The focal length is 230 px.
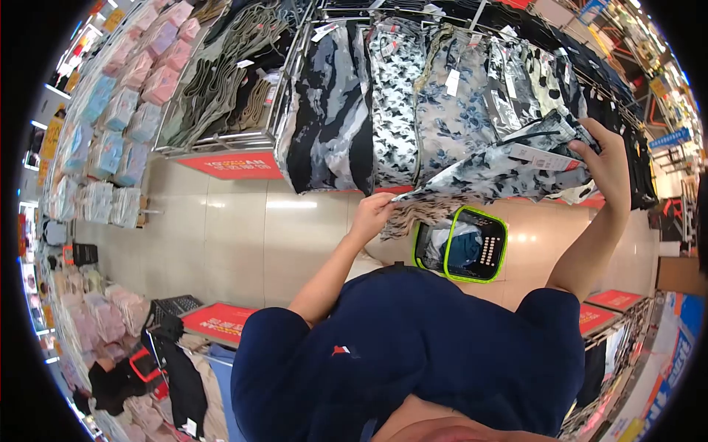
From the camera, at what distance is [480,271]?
1229 millimetres

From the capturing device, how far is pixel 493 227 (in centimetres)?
127.5

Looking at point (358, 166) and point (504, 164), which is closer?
point (504, 164)

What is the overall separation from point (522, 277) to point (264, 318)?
77.93 inches

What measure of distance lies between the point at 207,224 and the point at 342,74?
1669 millimetres

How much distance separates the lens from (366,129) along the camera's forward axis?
2.171 feet

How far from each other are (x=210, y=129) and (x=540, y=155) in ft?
3.589

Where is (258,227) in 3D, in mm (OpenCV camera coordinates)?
(-823, 38, 1578)

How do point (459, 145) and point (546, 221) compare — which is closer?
point (459, 145)

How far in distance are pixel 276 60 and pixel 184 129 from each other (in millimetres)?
525

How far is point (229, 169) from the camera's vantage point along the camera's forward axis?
3.621 feet

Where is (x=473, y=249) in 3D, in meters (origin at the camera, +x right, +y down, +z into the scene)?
(0.696, 0.177, 1.366)

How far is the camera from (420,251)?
1.106m

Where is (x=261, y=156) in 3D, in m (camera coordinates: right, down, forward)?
(-0.529, -0.334, 1.014)

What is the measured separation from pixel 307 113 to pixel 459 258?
122.5cm

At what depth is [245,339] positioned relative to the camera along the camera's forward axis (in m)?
0.274

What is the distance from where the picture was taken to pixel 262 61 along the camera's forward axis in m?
0.790

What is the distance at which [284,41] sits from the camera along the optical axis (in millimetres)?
769

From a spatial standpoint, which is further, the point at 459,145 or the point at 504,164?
the point at 459,145

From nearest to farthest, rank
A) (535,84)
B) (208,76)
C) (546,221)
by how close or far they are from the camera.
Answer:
(208,76) → (535,84) → (546,221)

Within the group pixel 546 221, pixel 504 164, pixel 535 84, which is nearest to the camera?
pixel 504 164

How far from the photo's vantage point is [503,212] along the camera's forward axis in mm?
1517

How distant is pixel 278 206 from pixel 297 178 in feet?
3.073
